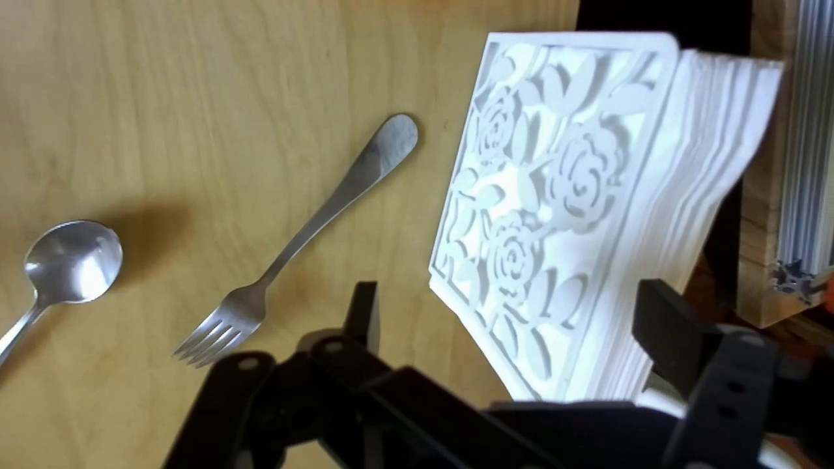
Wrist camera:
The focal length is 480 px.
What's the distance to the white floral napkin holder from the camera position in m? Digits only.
0.185

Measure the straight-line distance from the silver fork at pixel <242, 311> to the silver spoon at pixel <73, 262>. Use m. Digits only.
0.089

